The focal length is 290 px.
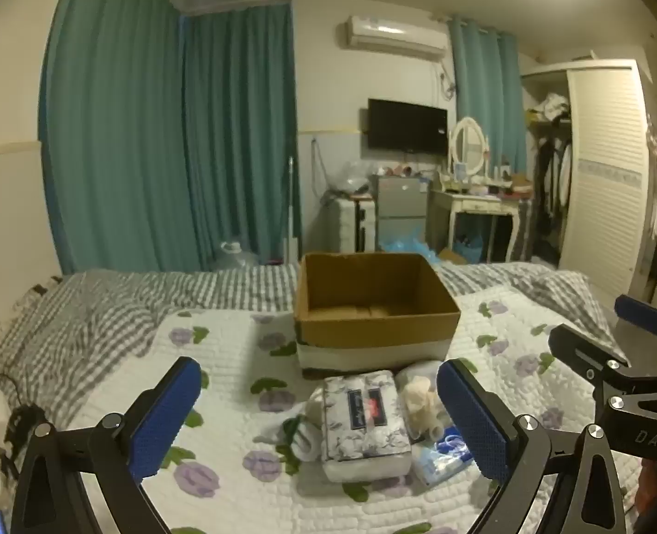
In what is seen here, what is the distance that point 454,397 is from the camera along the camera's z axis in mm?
92

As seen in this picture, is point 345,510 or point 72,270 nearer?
point 345,510

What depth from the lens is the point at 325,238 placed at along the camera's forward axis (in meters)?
2.40

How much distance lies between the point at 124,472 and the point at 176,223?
6.965 feet

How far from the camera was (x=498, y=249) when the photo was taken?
2394 mm

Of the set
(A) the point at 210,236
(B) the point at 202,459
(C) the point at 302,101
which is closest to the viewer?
(B) the point at 202,459

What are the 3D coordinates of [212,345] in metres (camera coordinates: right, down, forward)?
(-0.192, 0.129, 0.432)

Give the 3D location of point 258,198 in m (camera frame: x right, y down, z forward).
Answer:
(-0.577, -0.569, 2.262)

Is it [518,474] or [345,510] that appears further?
[345,510]

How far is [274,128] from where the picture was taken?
6.885ft

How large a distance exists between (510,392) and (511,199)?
7.437ft

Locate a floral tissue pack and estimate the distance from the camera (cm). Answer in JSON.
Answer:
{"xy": [364, 420], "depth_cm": 25.3}

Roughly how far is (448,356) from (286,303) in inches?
12.86

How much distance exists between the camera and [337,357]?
35.7 centimetres

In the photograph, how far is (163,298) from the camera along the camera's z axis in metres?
0.58

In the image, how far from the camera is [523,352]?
370 millimetres

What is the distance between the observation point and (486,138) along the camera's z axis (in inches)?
85.08

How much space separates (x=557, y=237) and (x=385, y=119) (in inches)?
81.20
